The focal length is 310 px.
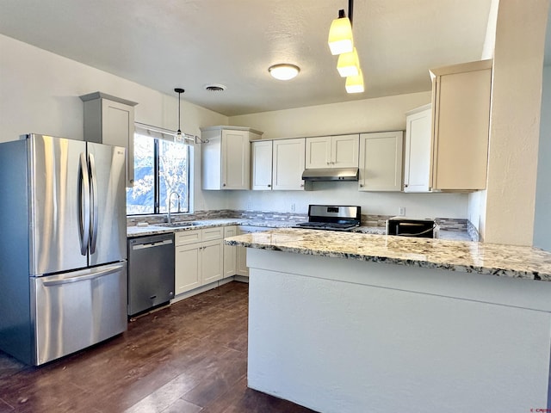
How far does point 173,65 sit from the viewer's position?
3100mm

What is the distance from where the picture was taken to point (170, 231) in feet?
11.3

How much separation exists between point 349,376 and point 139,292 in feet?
7.62

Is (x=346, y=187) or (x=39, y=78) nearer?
(x=39, y=78)

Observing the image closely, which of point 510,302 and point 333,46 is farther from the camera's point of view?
point 333,46

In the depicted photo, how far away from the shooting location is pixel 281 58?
2914 mm

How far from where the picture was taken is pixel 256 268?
1.91 metres

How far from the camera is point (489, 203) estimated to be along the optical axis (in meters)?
1.74

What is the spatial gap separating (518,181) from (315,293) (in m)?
1.28

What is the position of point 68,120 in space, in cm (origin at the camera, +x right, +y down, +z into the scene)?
(-205, -85, 303)

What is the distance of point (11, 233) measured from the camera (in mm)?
2305

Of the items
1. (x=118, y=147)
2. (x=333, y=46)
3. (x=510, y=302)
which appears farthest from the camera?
(x=118, y=147)

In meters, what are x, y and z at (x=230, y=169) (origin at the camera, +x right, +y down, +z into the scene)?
(-0.68, -0.56, 4.58)

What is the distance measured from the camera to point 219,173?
4520 millimetres

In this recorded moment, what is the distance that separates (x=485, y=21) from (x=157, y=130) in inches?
138

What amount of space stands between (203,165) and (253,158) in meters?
0.77

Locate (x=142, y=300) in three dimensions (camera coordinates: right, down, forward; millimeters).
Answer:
(-1377, 976, 3176)

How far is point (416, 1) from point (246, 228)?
317 cm

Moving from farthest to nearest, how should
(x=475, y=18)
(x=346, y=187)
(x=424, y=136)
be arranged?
(x=346, y=187) > (x=424, y=136) > (x=475, y=18)

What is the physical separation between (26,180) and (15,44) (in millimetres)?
1364

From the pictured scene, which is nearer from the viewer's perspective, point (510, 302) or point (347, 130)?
point (510, 302)

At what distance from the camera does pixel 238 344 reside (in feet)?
8.62

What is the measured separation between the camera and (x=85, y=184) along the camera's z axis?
7.91ft
